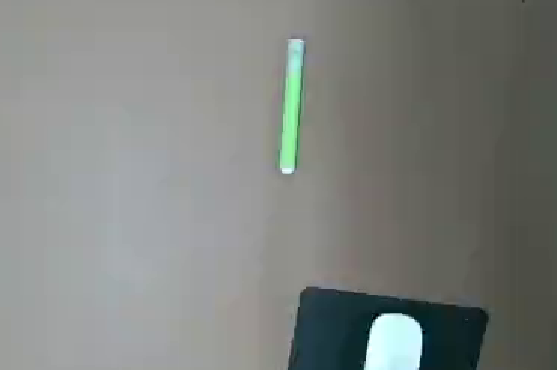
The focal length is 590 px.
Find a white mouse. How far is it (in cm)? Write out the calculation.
Position in the image: (392, 367)
Endpoints: (367, 357), (419, 365)
Span in pixels = √((419 - 367)² + (365 - 357)²) = 53 px
Real span ≈ 5.8 cm
Depth = focal length × real span / span in pixels = 590 × 5.8 / 53 = 64.6 cm
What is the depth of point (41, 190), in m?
0.611
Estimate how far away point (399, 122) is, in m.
0.592
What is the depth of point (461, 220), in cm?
61.3
